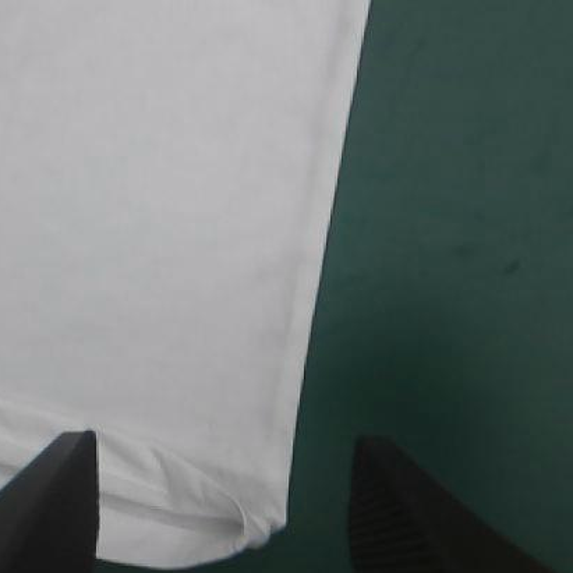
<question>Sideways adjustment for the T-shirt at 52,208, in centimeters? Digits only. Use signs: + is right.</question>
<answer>-7.6</answer>
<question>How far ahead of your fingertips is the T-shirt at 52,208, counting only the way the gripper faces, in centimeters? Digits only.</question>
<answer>20.5</answer>
